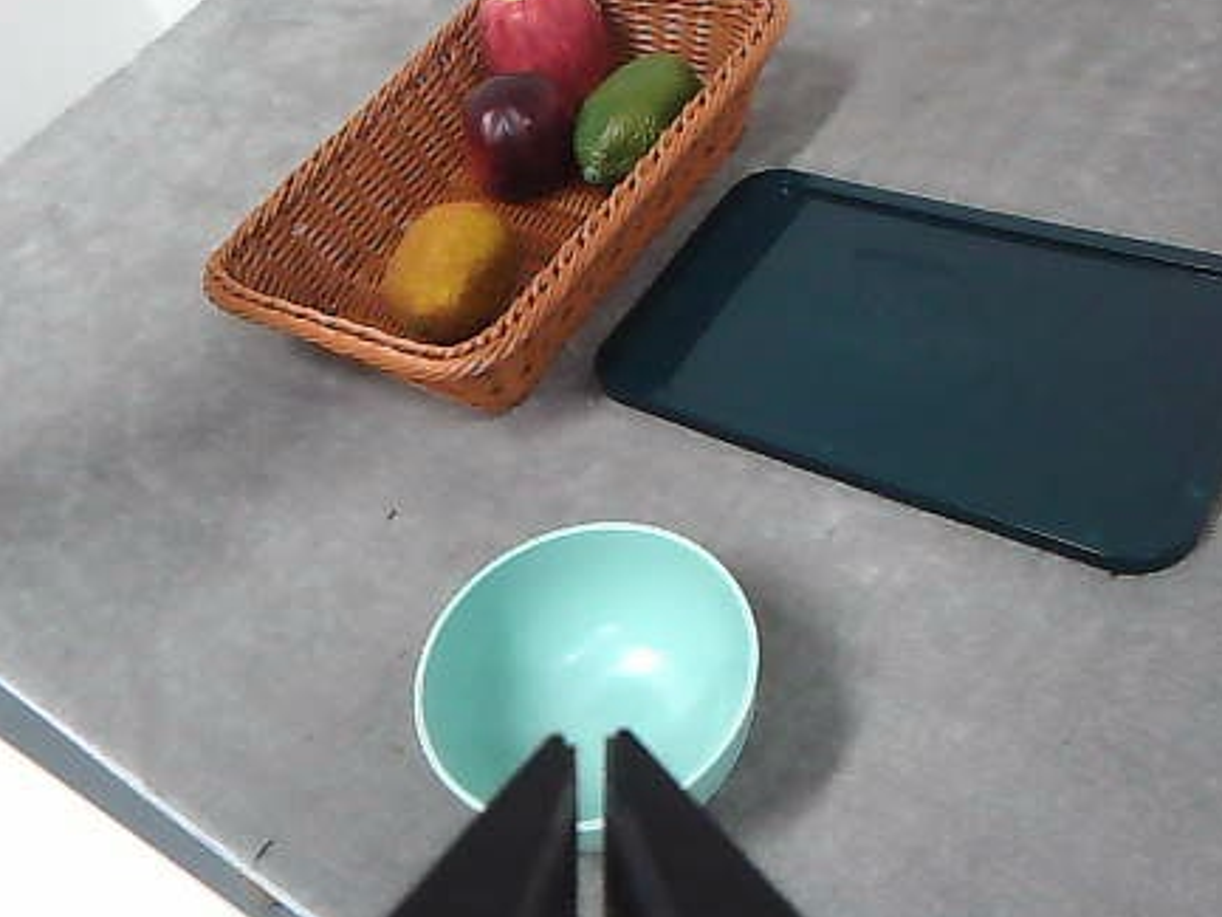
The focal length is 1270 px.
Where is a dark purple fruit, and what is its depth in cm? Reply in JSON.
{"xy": [512, 134], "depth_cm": 63.6}
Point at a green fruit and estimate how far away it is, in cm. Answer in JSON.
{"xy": [639, 114], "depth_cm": 61.8}
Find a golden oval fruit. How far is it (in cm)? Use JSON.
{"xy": [452, 266], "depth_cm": 56.7}
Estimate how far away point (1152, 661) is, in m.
0.436
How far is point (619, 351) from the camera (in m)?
0.595
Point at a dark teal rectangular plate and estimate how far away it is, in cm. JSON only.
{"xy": [958, 356], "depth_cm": 53.9}
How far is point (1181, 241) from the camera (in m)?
0.553
